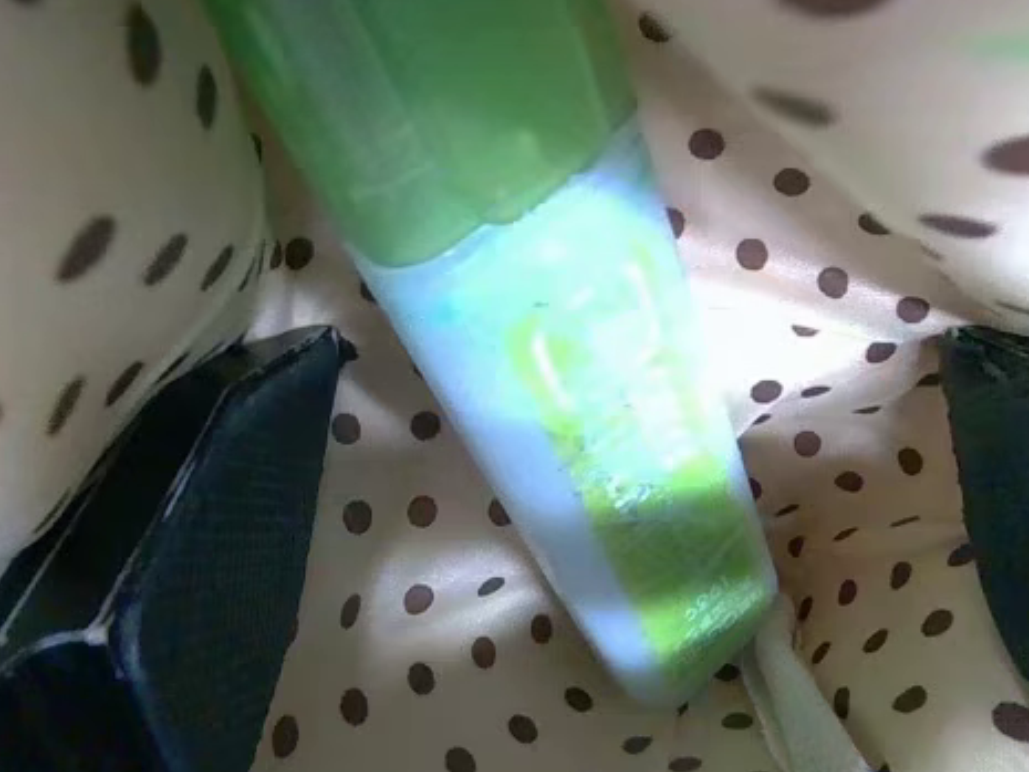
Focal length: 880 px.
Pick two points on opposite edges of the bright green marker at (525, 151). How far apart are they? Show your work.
Actual size ≈ 2.6 cm
Endpoints: (352, 254), (632, 89)
Size in pixels = sqrt((632 - 352)^2 + (254 - 89)^2) = 325 px
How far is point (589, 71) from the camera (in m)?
0.067
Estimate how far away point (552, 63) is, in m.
0.066
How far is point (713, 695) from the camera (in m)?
0.118
